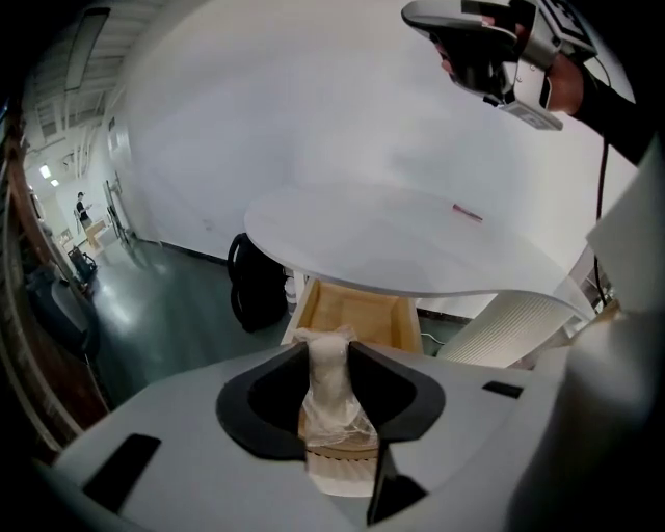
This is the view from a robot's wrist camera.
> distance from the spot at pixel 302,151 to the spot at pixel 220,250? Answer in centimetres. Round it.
The distance is about 100 cm.
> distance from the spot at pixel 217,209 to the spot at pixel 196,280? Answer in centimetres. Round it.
The distance is about 69 cm.
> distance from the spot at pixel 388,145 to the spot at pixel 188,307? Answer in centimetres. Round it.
The distance is about 159 cm.
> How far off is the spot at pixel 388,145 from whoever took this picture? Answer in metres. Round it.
It's roughly 0.49 m from the lens.
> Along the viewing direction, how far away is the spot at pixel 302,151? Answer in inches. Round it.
About 23 in.
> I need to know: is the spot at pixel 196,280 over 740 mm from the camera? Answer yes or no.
Yes
